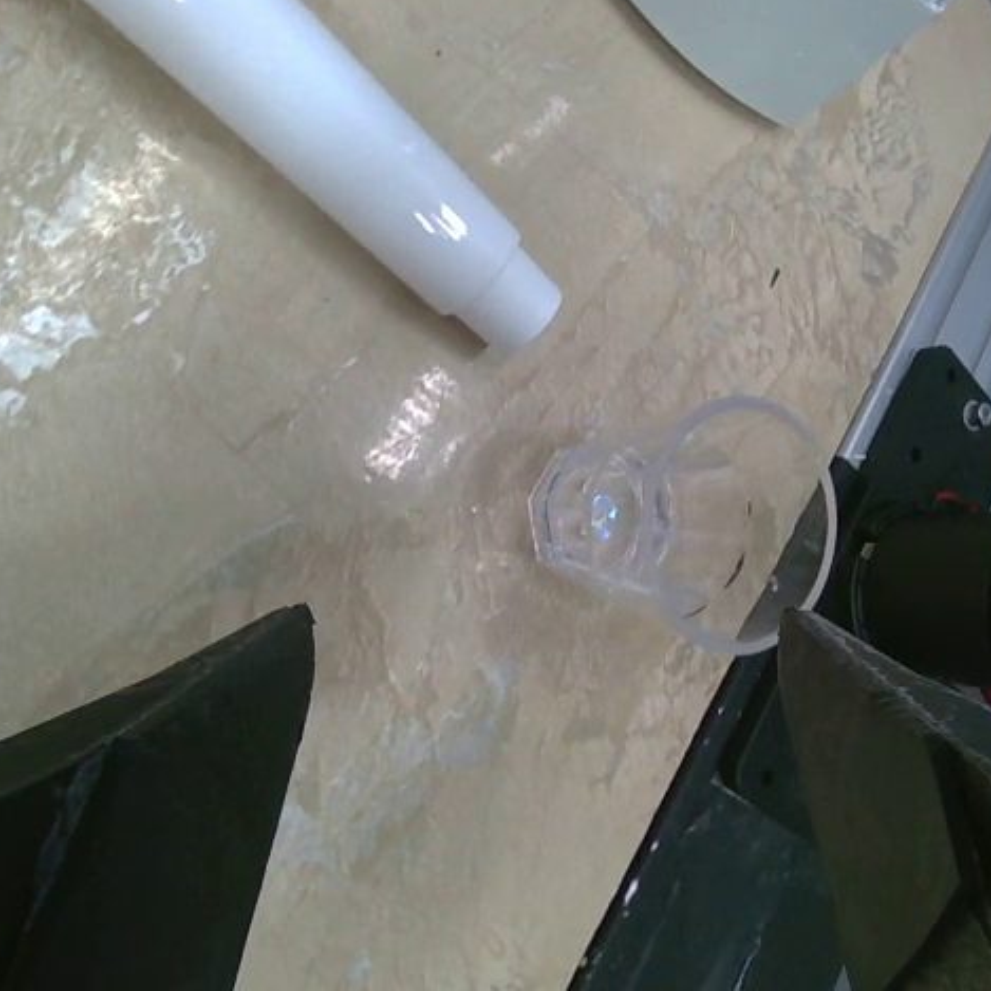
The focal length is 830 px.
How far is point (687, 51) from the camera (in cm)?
27.2
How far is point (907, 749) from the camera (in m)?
0.09
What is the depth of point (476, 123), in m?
0.24
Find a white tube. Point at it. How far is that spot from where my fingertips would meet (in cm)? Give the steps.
Where the fingertips would meet: at (542, 627), depth ≈ 14.8 cm
White tube: at (239, 41), depth ≈ 17.7 cm
Forward = object depth - fingertip depth = 17.7 - 14.8 = 2.9 cm
Right of the fingertips ≈ -6.8 cm
Down from the fingertips ≈ -12.2 cm
Straight-line distance = sqrt(forward^2 + right^2 + down^2) = sqrt(2.9^2 + (-6.8)^2 + (-12.2)^2) = 14.3 cm
